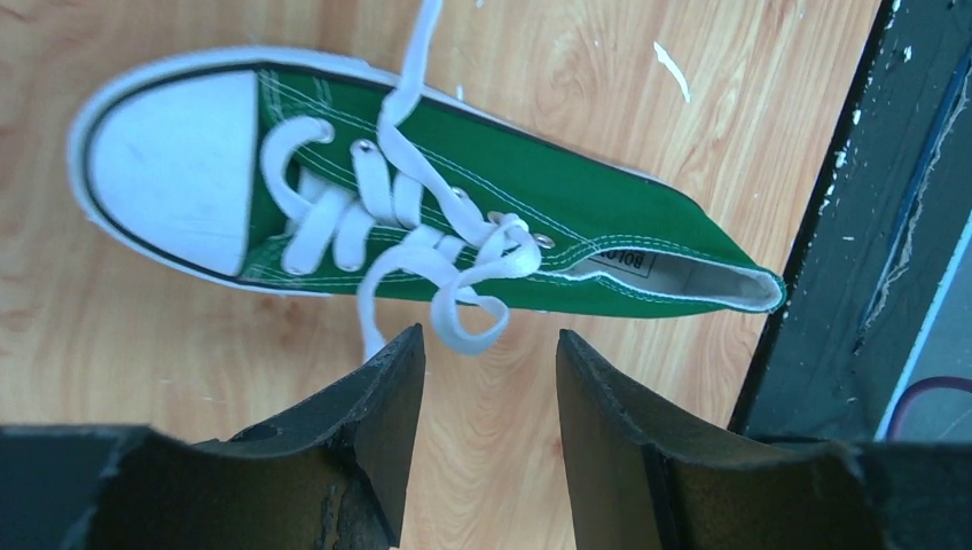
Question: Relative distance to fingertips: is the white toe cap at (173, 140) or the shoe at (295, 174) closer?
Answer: The shoe.

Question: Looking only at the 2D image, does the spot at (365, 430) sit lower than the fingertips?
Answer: Yes.

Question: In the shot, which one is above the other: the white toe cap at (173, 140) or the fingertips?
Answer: The white toe cap at (173, 140).

